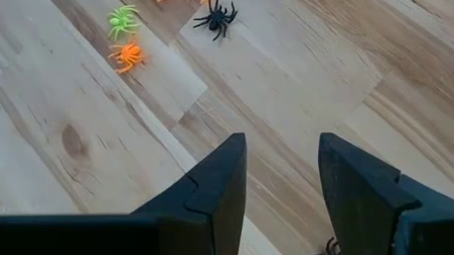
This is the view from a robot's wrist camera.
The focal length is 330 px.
To push the black spider seen at (219, 19) away from the green spider seen at (121, 18), which side of the black spider seen at (219, 19) does my hand go on, right or left, from the camera's view?
Answer: Left.
Quick one: tapping the green spider seen at (121, 18) to move it farther from the black spider seen at (219, 19). left or right side, as seen in the image?
Answer: Right.
